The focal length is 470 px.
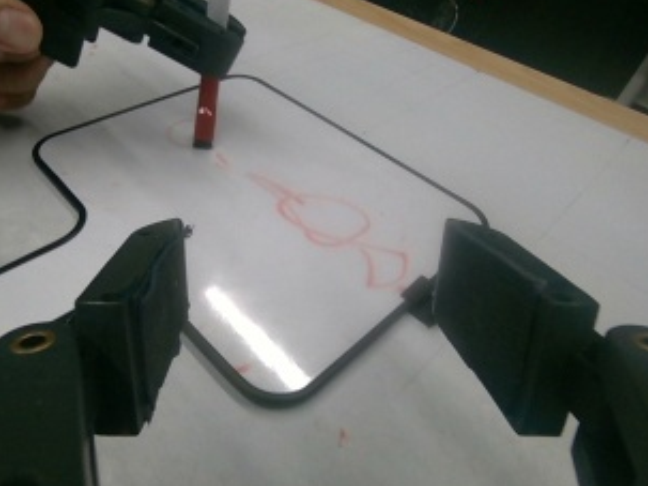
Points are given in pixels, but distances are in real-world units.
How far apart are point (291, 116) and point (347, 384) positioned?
0.183 metres

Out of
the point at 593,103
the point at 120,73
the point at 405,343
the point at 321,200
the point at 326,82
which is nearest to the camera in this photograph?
the point at 405,343

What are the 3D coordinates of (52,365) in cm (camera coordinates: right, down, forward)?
(-3.7, 1.6, 5.9)

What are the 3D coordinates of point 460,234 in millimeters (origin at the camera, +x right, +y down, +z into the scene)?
(27, -2, 97)

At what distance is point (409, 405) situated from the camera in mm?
174

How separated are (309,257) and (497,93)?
24.3 centimetres

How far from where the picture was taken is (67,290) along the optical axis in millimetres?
178

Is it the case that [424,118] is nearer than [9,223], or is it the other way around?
[9,223]

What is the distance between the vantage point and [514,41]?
1694 mm

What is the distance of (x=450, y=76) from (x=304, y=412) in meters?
0.307

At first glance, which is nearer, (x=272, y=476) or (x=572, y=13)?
(x=272, y=476)

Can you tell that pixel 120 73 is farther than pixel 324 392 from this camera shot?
Yes

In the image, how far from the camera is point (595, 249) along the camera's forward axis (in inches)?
10.01

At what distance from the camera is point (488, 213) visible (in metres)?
0.263

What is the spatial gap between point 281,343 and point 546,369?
115mm

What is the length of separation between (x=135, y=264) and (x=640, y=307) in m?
0.235

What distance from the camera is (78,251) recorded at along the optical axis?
19.3cm

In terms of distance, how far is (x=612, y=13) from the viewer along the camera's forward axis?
1.434 m

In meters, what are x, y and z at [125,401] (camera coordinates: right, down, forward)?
(-0.031, 0.025, 0.071)

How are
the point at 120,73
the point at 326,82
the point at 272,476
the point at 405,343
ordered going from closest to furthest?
the point at 272,476 < the point at 405,343 < the point at 120,73 < the point at 326,82

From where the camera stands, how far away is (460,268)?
3.82 inches

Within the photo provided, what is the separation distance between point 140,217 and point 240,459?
0.120 metres

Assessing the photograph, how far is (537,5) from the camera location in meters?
1.598
